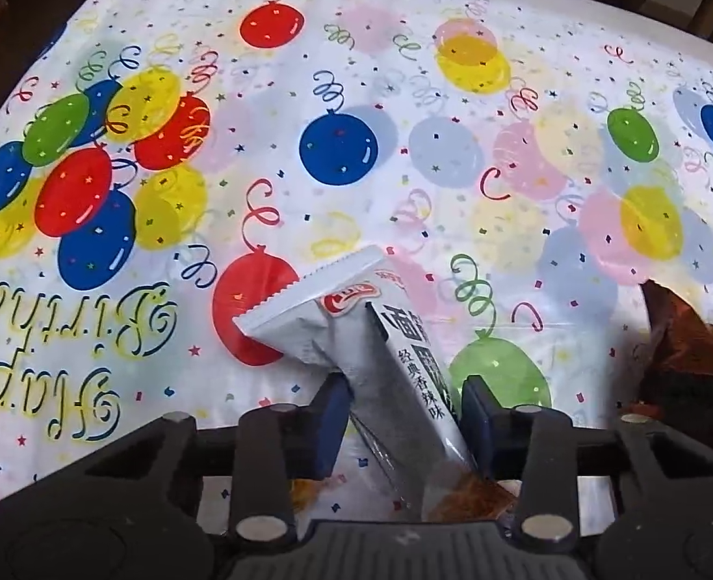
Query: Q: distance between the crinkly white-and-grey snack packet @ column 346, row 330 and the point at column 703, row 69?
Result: 37.9 cm.
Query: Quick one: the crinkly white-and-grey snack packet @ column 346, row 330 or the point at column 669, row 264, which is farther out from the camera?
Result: The point at column 669, row 264.
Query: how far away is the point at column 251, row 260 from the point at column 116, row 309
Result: 6.4 cm.
